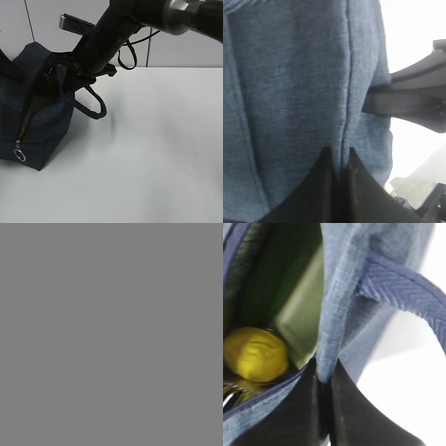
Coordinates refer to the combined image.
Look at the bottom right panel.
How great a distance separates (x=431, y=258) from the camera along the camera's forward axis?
0.740ft

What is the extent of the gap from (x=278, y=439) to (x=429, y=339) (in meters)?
0.205

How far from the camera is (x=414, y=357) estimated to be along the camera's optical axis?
0.782 feet

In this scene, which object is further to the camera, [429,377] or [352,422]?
[429,377]

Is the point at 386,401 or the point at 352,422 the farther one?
the point at 386,401

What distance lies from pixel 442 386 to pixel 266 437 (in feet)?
0.683

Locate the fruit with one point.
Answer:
(255, 354)

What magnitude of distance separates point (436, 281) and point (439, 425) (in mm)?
139

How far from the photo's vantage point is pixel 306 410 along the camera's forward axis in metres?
0.074

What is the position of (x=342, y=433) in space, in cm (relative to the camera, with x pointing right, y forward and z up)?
(0.2, 6.2, -2.6)

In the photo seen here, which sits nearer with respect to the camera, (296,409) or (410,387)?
(296,409)

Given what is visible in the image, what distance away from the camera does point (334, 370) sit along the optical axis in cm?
10.2

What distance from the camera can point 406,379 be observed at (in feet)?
0.794

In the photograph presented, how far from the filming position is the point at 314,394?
0.085 metres

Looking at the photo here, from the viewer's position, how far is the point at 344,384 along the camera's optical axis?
0.092 m

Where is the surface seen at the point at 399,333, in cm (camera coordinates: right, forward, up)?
(6.9, 24.4, 0.1)

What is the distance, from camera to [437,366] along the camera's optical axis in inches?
9.00

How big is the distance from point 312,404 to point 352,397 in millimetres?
14
